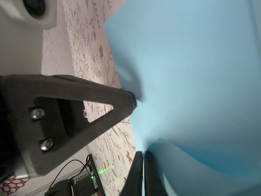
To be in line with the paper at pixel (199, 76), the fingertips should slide 1 inch to the right.
